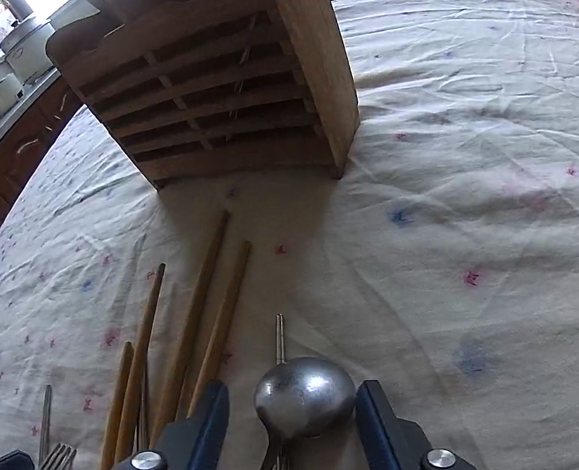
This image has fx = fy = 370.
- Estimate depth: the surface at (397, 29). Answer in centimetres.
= 30.9
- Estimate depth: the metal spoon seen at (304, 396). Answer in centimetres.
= 11.1
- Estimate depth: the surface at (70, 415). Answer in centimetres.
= 15.6
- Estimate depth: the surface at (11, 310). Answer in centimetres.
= 24.5
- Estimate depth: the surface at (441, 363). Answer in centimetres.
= 11.7
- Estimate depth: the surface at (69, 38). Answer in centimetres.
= 17.6
